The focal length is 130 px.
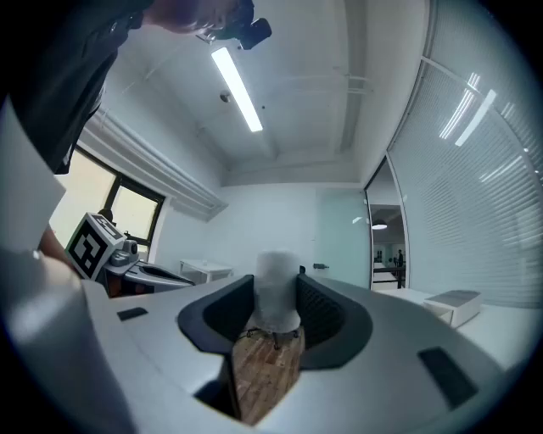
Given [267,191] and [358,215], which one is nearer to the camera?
[358,215]

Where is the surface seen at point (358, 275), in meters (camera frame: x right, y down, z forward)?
(1.267, 0.909, 1.613)

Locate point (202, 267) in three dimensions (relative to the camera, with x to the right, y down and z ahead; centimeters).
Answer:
(-105.8, 78.4, 167.4)

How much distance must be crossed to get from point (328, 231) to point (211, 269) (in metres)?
1.833

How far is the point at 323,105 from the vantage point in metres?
1.666

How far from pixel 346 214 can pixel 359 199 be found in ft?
1.229

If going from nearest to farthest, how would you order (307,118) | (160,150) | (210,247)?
(160,150) < (307,118) < (210,247)

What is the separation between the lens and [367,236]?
5.712ft

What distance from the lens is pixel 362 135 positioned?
66.08 inches

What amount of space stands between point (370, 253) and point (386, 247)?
2.304 ft

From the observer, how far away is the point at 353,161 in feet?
7.380

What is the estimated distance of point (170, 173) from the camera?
1486mm

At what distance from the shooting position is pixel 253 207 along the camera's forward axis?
7.796ft

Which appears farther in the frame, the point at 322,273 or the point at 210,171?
the point at 210,171

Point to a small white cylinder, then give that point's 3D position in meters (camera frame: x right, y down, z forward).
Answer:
[276,288], at (0.002, 0.063, 0.100)

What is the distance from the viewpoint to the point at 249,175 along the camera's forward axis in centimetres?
269.5

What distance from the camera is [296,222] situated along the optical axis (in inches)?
82.32

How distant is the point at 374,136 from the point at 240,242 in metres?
2.669
